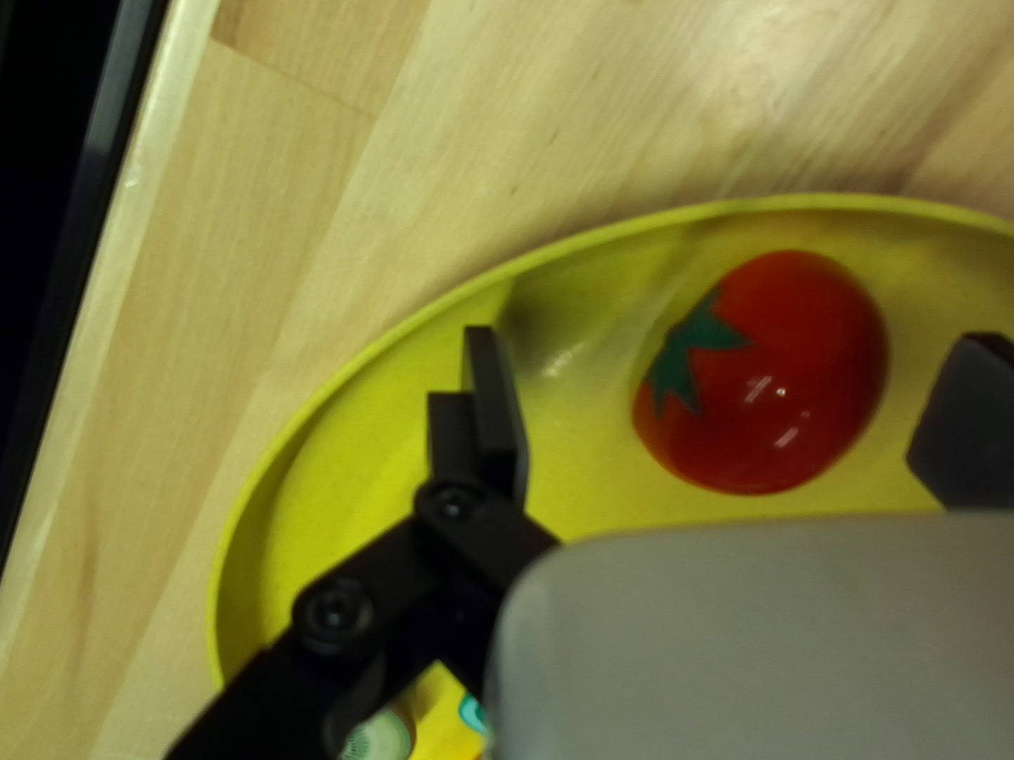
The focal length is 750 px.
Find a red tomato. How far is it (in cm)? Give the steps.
Location: (769, 372)
Edge pixels: (676, 474), (860, 286)
Size in the image = sqrt((860 - 676)^2 + (474 - 286)^2) = 263 px
Actual size ≈ 5.4 cm
Distance from the camera = focal length * actual size / size in the image = 750 * 5.4 / 263 = 15.4 cm
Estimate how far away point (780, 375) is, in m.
0.150
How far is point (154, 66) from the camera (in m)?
0.144
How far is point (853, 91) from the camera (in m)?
0.148
